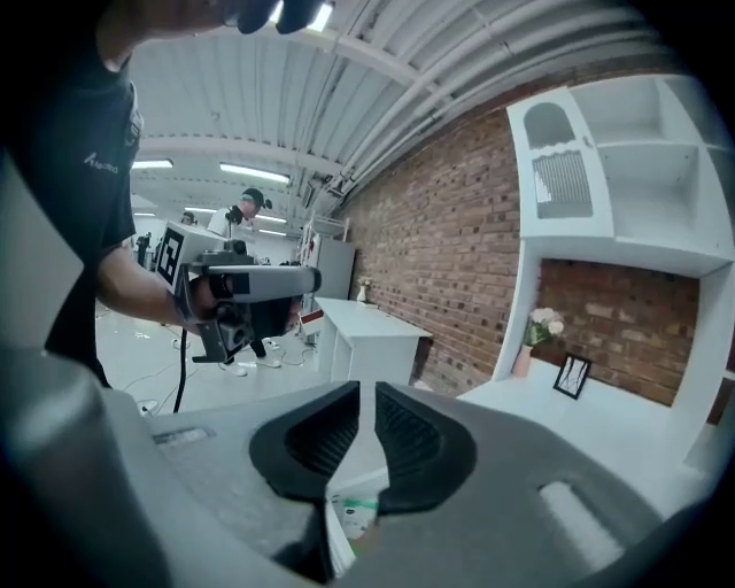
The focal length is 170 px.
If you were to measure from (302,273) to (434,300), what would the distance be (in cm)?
121.7

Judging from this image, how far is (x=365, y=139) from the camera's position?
1.578m

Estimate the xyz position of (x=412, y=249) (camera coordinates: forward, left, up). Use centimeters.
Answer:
(150.8, -42.4, 39.6)

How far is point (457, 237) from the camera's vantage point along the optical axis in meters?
1.087

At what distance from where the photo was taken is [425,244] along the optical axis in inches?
53.90

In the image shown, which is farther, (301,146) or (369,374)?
(301,146)

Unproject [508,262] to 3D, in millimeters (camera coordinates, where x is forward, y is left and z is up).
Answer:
(773, -763, 169)

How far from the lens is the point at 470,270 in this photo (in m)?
0.988

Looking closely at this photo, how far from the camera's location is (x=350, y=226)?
309.1 centimetres

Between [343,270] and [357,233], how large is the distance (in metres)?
0.690

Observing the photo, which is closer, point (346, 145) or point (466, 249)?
point (466, 249)

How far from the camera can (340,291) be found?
8.299 feet

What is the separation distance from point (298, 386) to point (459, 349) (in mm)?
1417

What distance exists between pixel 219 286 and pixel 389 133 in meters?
2.203

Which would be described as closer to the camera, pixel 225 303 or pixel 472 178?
pixel 225 303

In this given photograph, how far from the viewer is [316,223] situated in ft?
9.664

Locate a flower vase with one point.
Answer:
(535, 340)

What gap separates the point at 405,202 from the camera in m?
1.660
